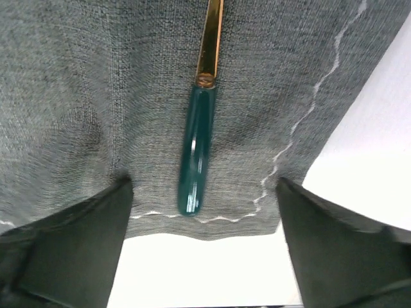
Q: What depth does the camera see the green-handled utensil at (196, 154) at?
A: ~12.4 cm
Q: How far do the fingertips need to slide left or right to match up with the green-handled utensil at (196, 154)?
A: 0.4 cm left
